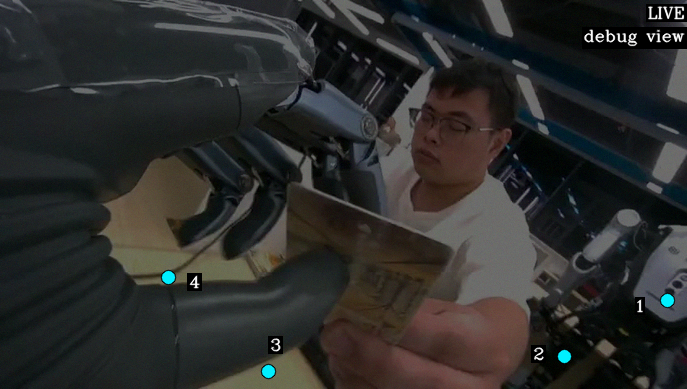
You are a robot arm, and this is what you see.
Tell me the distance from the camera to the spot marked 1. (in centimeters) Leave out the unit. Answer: 132
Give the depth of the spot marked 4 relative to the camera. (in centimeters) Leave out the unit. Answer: 44
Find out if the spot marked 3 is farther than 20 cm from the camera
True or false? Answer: True.
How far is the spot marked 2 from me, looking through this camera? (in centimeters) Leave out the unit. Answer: 158
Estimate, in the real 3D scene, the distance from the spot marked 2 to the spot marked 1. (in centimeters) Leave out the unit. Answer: 49
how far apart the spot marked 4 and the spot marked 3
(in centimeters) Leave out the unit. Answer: 17
